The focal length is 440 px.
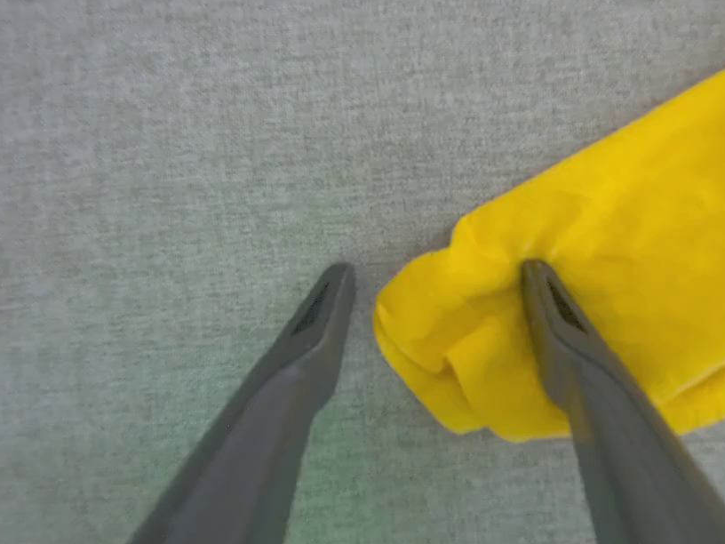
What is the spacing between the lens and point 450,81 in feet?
0.341

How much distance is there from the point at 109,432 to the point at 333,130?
0.091 m

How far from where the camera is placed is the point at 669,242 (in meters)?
0.095

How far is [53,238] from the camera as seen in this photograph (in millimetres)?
114

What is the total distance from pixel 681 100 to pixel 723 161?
1.8 cm

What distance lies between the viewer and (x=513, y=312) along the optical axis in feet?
0.332

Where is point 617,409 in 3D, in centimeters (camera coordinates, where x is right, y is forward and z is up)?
(4.0, 6.5, -2.2)

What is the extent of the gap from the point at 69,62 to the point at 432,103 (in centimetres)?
9.0

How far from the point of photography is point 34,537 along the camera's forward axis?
0.120 metres

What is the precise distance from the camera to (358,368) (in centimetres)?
10.7

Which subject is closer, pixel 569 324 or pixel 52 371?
pixel 569 324

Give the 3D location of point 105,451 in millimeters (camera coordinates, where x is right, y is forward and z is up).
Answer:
(-62, 115, -43)

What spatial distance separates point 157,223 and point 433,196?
2.60 inches

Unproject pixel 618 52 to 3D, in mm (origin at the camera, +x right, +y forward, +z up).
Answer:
(64, 99, 55)

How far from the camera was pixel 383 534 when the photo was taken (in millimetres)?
107

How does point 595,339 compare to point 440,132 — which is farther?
point 440,132

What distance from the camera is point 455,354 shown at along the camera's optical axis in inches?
3.96

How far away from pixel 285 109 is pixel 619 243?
0.088 m

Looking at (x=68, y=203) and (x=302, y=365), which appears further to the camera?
(x=68, y=203)

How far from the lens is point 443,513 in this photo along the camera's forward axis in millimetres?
104

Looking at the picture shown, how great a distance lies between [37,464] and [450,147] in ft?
0.420
